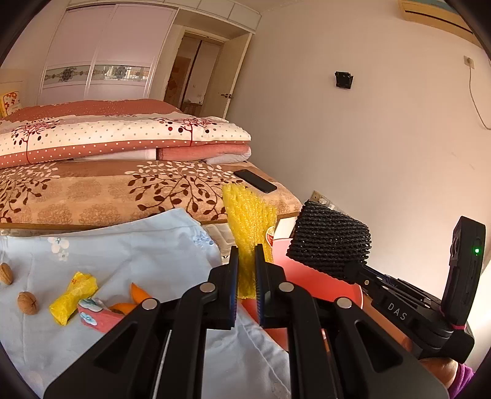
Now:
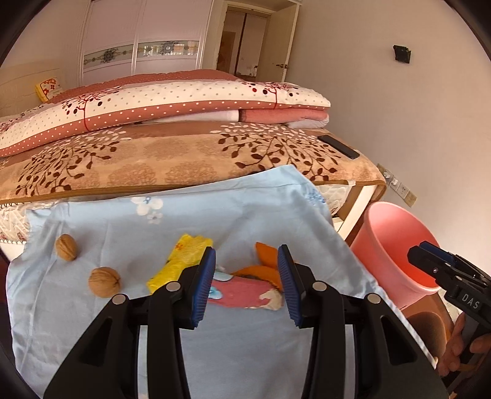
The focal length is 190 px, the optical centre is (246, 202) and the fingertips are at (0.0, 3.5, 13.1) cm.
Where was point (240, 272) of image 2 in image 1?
[113, 307]
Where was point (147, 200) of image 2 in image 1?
[58, 240]
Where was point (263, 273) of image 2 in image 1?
[128, 310]
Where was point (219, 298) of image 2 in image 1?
[95, 325]
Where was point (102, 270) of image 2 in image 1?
[25, 293]
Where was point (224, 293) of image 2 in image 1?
[97, 321]
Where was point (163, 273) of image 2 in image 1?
[59, 301]
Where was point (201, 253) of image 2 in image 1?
[85, 288]
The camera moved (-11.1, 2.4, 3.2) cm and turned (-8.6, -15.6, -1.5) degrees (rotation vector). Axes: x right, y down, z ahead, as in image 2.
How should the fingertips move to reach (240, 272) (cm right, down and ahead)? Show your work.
In image 1: (113, 307)
Lens distortion: too large to triangulate
Depth by eye ≈ 19.1 cm
Right of the camera ≈ -0.6 cm
Down from the camera ≈ 7.4 cm
From the fingertips = (right, down, depth) - fingertips = (-0.6, 7.4, 19.1) - (0.0, 3.5, 13.1) = (-0.6, 3.9, 6.0) cm
Between the fingers? no
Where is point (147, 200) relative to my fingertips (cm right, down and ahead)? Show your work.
In image 1: (58, 240)
Lens distortion: too large to triangulate
Depth by eye ≈ 24.4 cm
Right of the camera ≈ -14.1 cm
Down from the camera ≈ -0.3 cm
From the fingertips = (right, down, depth) - fingertips = (-14.1, -0.3, 24.4) - (0.0, 3.5, 13.1) = (-14.1, -3.8, 11.3) cm
Between the fingers? no
